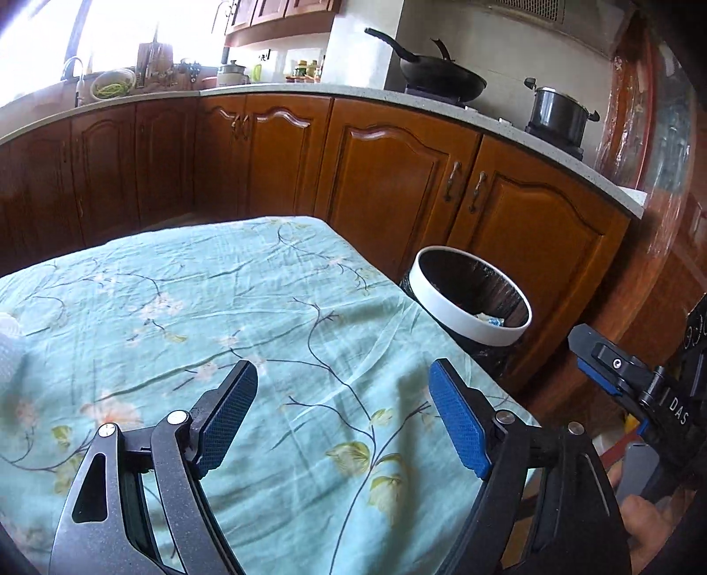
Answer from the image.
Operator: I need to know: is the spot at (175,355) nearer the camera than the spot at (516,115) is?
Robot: yep
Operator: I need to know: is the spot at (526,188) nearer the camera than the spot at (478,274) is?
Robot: nope
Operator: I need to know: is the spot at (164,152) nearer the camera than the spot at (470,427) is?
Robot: nope
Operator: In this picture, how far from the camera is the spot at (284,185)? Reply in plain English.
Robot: The depth is 37.0 inches.
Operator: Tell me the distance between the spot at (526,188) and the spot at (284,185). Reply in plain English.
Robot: Around 31.2 inches.
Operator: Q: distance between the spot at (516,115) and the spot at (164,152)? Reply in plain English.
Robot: roughly 65.0 inches
